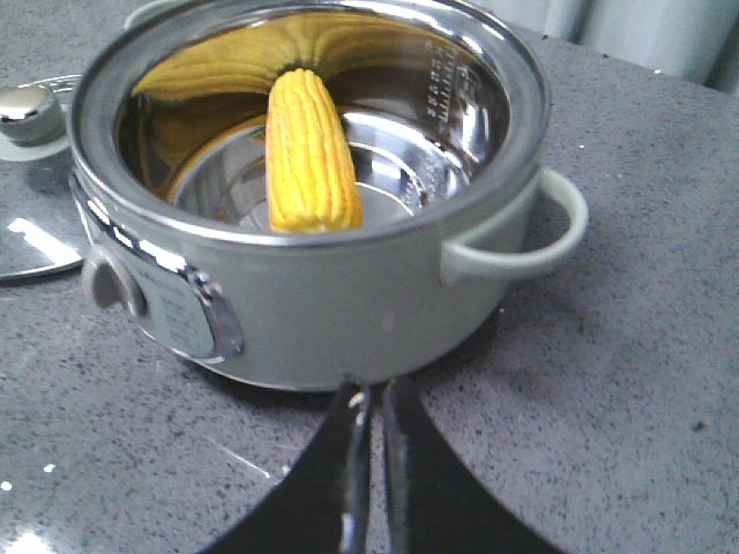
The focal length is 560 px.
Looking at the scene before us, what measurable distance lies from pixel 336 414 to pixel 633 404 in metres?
0.280

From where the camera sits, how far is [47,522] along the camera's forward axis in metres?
0.276

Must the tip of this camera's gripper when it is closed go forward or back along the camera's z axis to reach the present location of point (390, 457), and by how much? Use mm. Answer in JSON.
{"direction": "back", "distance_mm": 31}

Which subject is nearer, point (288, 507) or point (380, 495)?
point (288, 507)

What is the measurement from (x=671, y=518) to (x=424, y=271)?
17.9 cm

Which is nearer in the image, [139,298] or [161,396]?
[139,298]

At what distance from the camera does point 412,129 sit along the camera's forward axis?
1.292ft

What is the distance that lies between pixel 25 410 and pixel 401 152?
27.8 centimetres

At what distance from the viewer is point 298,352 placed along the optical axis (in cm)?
26.9

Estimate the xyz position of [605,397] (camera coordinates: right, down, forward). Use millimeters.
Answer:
(133, 76, 326)

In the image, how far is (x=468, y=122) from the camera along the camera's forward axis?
0.352 m

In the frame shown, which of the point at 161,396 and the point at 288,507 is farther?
the point at 161,396

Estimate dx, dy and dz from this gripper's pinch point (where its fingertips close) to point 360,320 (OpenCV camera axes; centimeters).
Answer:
(-0.7, -0.7, 13.9)

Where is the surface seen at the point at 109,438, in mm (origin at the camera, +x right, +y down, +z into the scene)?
(-142, 93, 305)

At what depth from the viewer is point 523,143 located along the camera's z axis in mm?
265

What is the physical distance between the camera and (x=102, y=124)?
29.0 centimetres

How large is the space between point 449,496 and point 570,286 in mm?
331

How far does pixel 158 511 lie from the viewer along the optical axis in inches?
11.03

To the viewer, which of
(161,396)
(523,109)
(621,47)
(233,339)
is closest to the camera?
(233,339)

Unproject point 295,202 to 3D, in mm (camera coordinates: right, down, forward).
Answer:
(-41, -32, 292)

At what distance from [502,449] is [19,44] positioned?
0.587 meters

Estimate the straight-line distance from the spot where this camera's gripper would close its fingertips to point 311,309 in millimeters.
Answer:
134

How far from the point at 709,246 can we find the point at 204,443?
1.190ft

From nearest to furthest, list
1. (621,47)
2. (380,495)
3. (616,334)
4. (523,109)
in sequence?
(380,495)
(523,109)
(616,334)
(621,47)

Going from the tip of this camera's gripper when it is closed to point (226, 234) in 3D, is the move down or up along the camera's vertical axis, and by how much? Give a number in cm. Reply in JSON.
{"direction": "up", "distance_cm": 4.4}

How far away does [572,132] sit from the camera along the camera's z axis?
0.495m

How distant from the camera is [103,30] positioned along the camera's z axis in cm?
58.5
